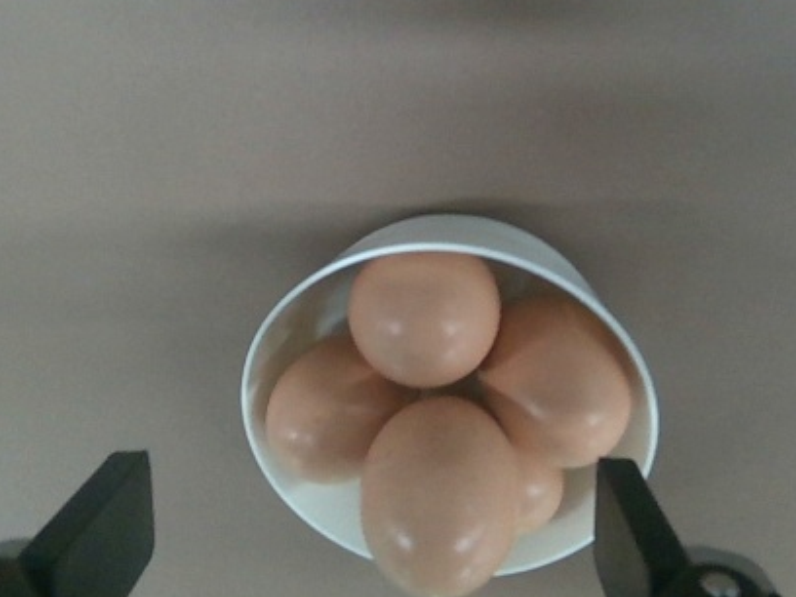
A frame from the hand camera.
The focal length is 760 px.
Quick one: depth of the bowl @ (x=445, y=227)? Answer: 22.0 cm.
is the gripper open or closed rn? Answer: open
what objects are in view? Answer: white bowl, brown eggs, gripper fingers
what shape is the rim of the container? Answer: The rim is round.
